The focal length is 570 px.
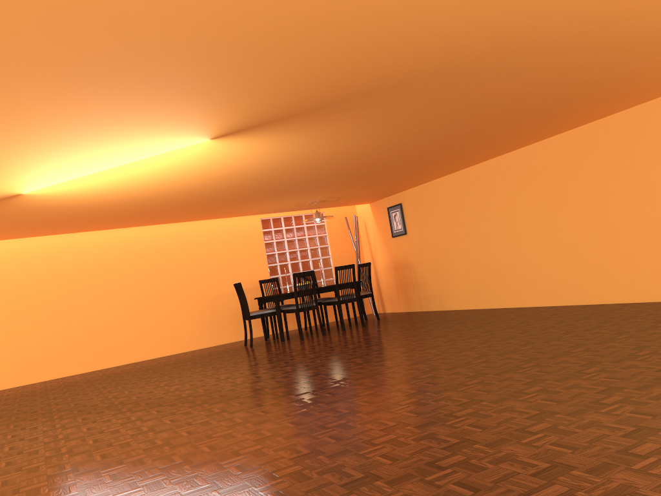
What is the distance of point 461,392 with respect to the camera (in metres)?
2.86

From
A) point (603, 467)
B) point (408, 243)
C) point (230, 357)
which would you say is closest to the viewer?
point (603, 467)

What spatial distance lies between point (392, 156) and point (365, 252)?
389 centimetres

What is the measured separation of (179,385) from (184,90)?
2.72 m

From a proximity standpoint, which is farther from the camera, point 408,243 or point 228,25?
point 408,243

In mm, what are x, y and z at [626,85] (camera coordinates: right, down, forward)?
(2178, -1195, 4213)

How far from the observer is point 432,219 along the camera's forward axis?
761 centimetres

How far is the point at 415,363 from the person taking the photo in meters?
3.91

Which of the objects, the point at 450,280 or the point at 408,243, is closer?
the point at 450,280

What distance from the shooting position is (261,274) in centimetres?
842

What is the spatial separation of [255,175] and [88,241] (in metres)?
3.29

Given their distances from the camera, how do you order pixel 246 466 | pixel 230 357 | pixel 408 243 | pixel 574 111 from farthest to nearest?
pixel 408 243, pixel 230 357, pixel 574 111, pixel 246 466

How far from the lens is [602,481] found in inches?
62.0

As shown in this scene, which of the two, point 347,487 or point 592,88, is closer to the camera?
point 347,487

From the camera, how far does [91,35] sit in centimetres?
215

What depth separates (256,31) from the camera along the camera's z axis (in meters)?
2.34

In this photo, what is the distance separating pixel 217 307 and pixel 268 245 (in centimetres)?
121

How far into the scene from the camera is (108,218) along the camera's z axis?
6.31 m

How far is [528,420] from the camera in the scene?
223cm

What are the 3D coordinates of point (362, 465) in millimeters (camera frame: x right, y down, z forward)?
(113, 770, 2030)

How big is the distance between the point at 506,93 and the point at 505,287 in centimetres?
319

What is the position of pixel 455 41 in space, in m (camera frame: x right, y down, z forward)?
(0.61, -1.01, 2.80)

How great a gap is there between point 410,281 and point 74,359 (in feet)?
15.0
